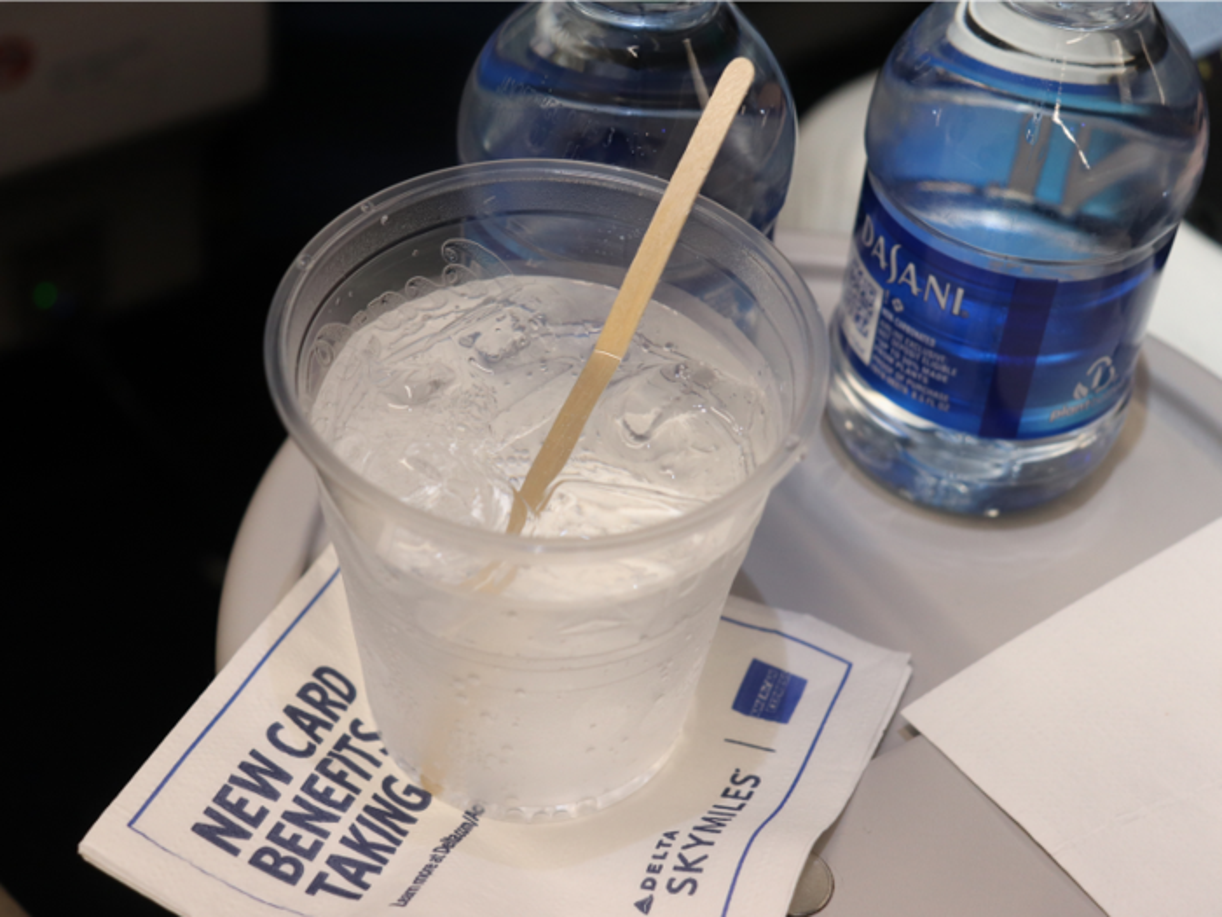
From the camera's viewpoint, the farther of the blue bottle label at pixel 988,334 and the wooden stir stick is the blue bottle label.
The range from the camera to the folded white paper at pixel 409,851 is 30 cm.
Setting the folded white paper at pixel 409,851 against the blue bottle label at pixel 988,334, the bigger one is the folded white paper.
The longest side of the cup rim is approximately 9 cm.
